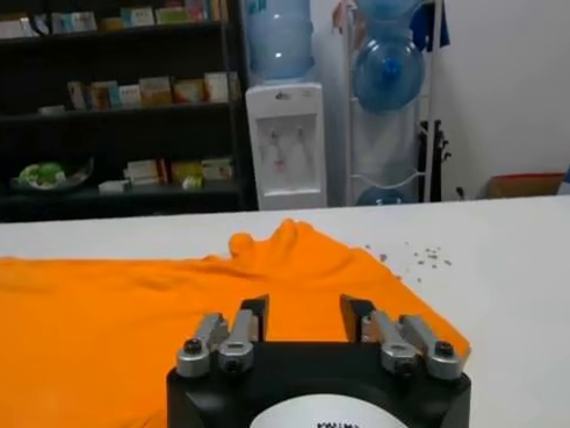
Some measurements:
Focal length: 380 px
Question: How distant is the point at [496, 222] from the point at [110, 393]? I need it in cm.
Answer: About 47.1 centimeters.

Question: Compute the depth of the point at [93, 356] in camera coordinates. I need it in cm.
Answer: The depth is 32.7 centimeters.

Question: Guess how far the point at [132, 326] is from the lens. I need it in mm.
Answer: I'd say 358 millimeters.

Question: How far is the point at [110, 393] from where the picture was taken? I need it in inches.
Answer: Somewhere near 11.3 inches.

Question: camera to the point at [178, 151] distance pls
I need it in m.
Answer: The point at [178, 151] sits about 1.930 meters away.

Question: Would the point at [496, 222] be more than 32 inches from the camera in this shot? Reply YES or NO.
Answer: NO

